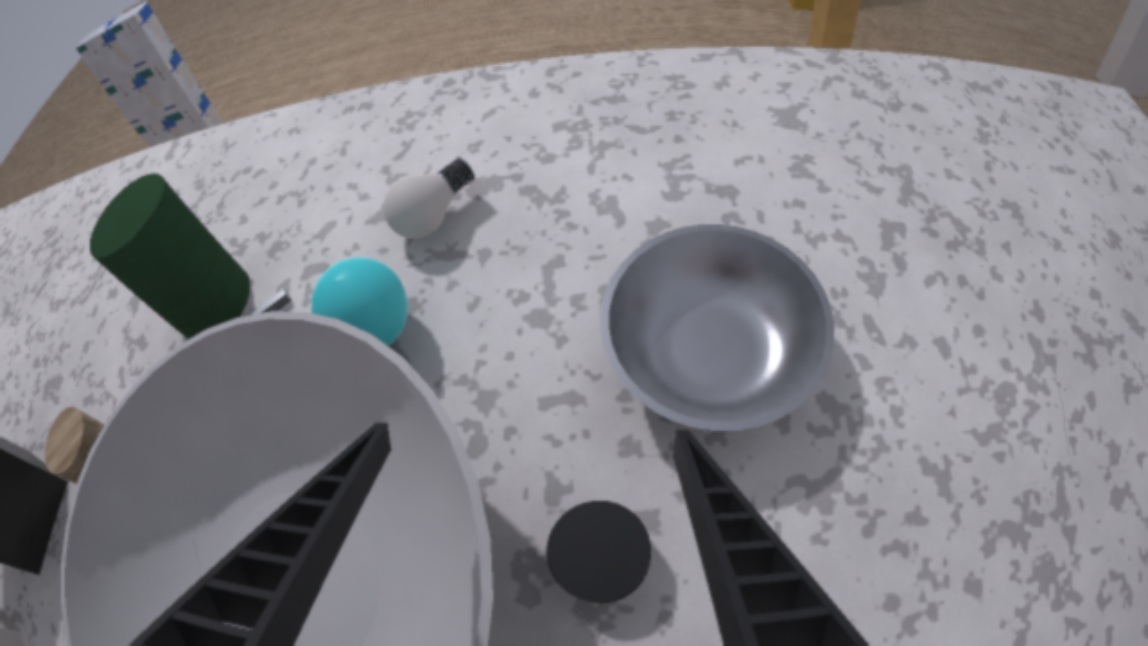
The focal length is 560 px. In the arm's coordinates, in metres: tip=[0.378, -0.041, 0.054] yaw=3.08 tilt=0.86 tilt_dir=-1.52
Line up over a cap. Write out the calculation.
Cap: pixel (600, 551)
Where the gripper would land if lowered vertically: (563, 495)
Offset right in the picture ≈ 0.013 m
Offset up in the picture ≈ -0.022 m
Picture right, in the arm's axes = (cos(yaw), sin(yaw)) = (cos(3.08), sin(3.08)) = (-0.998, 0.062)
Picture up, in the arm's axes = (-sin(yaw), cos(yaw)) = (-0.062, -0.998)
Move = offset right * picture right + offset up * picture up = 0.013 * (-0.998, 0.062) + (-0.022) * (-0.062, -0.998) = (-0.012, 0.023) m
Target = tip + move = (0.378, -0.041) + (-0.012, 0.023) = (0.366, -0.018) m
Length of the move = sqrt((-0.012)^2 + 0.023^2) = 0.026 m
Lined up already (within 0.02 m)? 0.026 >= 0.02, so no
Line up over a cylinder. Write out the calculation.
Cylinder: pixel (169, 257)
Where the gripper would land if lowered vertically: (563, 495)
Offset right in the picture ≈ -0.166 m
Offset up in the picture ≈ 0.079 m
Picture right, in the arm's axes = (cos(yaw), sin(yaw)) = (cos(3.08), sin(3.08)) = (-0.998, 0.062)
Picture up, in the arm's axes = (-sin(yaw), cos(yaw)) = (-0.062, -0.998)
Move = offset right * picture right + offset up * picture up = -0.166 * (-0.998, 0.062) + 0.079 * (-0.062, -0.998) = (0.161, -0.089) m
Target = tip + move = (0.378, -0.041) + (0.161, -0.089) = (0.539, -0.130) m
Length of the move = sqrt(0.161^2 + (-0.089)^2) = 0.184 m
Lined up already (within 0.02 m)? 0.184 >= 0.02, so no
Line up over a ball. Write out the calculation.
Ball: pixel (363, 296)
Where the gripper would land if lowered vertically: (563, 495)
Offset right in the picture ≈ -0.071 m
Offset up in the picture ≈ 0.063 m
Picture right, in the arm's axes = (cos(yaw), sin(yaw)) = (cos(3.08), sin(3.08)) = (-0.998, 0.062)
Picture up, in the arm's axes = (-sin(yaw), cos(yaw)) = (-0.062, -0.998)
Move = offset right * picture right + offset up * picture up = -0.071 * (-0.998, 0.062) + 0.063 * (-0.062, -0.998) = (0.067, -0.067) m
Target = tip + move = (0.378, -0.041) + (0.067, -0.067) = (0.445, -0.108) m
Length of the move = sqrt(0.067^2 + (-0.067)^2) = 0.095 m
Lined up already (within 0.02 m)? 0.095 >= 0.02, so no
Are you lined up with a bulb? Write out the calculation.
Bulb: pixel (424, 200)
Where the gripper would land if lowered vertically: (563, 495)
Offset right in the picture ≈ -0.060 m
Offset up in the picture ≈ 0.120 m
Picture right, in the arm's axes = (cos(yaw), sin(yaw)) = (cos(3.08), sin(3.08)) = (-0.998, 0.062)
Picture up, in the arm's axes = (-sin(yaw), cos(yaw)) = (-0.062, -0.998)
Move = offset right * picture right + offset up * picture up = -0.060 * (-0.998, 0.062) + 0.120 * (-0.062, -0.998) = (0.052, -0.123) m
Target = tip + move = (0.378, -0.041) + (0.052, -0.123) = (0.430, -0.164) m
Length of the move = sqrt(0.052^2 + (-0.123)^2) = 0.134 m
Lined up (within 0.02 m)? 0.134 >= 0.02, so no
